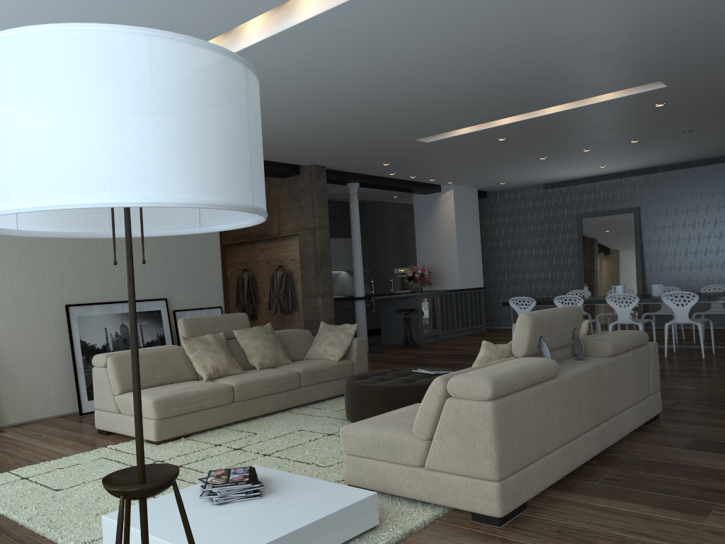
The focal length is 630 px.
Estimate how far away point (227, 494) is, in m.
3.09
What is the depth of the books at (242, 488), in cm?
309.9
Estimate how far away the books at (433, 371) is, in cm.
546.8
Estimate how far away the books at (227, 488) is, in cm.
309.3
